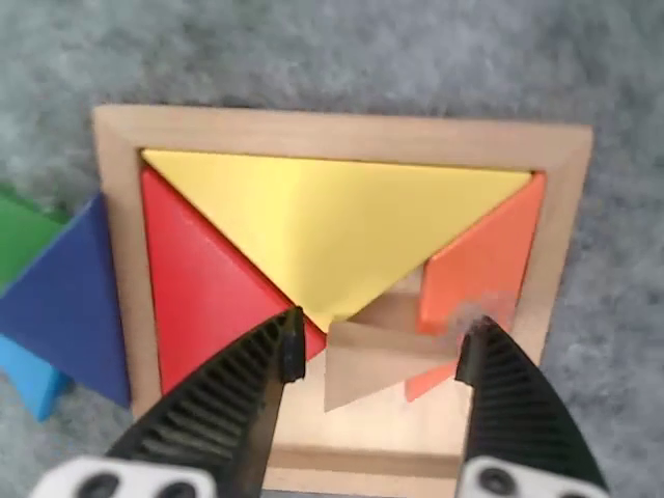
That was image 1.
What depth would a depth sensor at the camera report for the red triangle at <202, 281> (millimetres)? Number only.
145

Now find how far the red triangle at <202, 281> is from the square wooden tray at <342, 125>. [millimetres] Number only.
64

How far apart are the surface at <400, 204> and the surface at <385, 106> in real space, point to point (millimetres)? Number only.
27

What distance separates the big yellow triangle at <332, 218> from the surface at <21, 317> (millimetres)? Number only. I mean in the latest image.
95

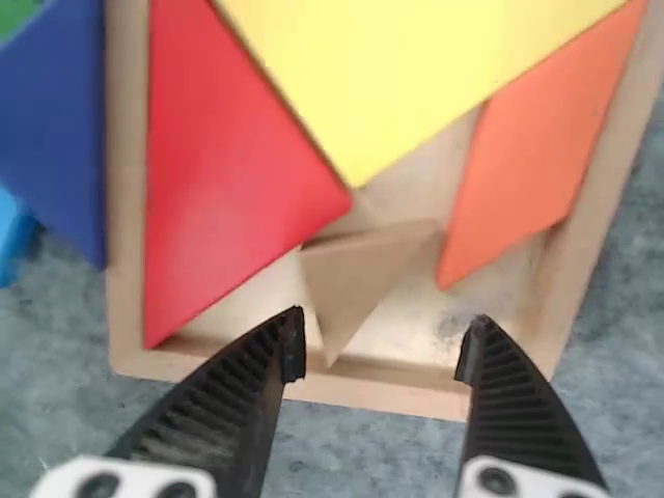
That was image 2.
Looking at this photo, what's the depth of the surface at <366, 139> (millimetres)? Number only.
118

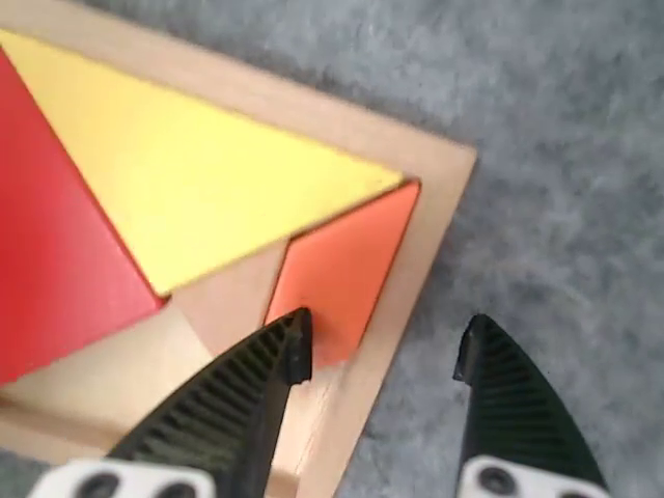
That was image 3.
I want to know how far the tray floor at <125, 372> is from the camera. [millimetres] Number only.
147

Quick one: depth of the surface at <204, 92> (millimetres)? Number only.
117

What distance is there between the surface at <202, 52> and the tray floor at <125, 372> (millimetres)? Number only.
98

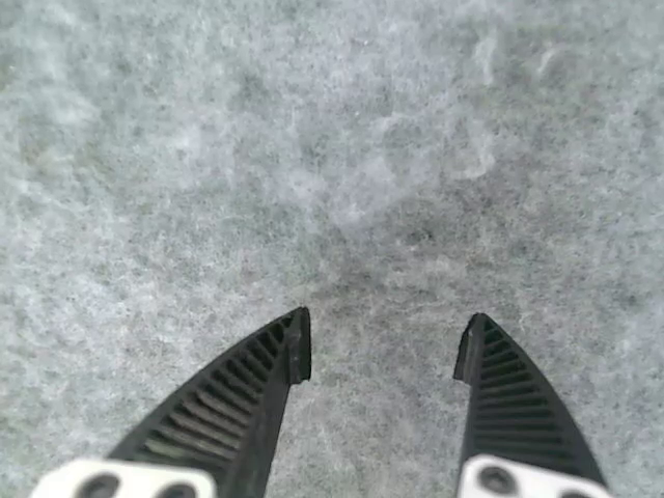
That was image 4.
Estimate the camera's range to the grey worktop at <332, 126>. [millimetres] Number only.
136

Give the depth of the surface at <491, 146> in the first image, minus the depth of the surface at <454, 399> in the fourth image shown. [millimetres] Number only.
-22

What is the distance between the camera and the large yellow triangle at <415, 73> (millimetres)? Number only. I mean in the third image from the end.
112

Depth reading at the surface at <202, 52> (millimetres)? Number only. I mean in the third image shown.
115

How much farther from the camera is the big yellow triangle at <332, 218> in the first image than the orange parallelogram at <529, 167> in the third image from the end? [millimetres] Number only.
20

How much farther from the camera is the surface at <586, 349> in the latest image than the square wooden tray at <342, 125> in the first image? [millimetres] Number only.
21

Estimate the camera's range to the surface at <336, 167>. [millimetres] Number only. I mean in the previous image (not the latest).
120

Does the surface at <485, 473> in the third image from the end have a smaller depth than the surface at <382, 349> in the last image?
Yes

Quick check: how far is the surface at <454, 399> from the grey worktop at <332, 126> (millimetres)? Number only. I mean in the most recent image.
91

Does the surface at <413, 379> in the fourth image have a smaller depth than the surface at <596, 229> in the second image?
No

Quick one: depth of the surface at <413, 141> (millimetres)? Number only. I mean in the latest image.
137

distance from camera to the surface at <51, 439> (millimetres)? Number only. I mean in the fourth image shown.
141

